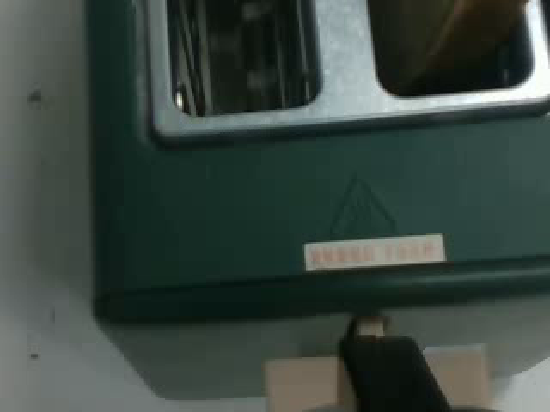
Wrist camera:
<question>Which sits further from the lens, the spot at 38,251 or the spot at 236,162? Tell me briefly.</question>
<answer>The spot at 38,251 is farther.</answer>
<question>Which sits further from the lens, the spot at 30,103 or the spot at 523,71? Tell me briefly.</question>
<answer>The spot at 30,103 is farther.</answer>
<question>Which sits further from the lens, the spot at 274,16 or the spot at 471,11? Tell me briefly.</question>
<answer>The spot at 274,16 is farther.</answer>
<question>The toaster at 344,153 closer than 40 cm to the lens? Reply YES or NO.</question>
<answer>YES.</answer>
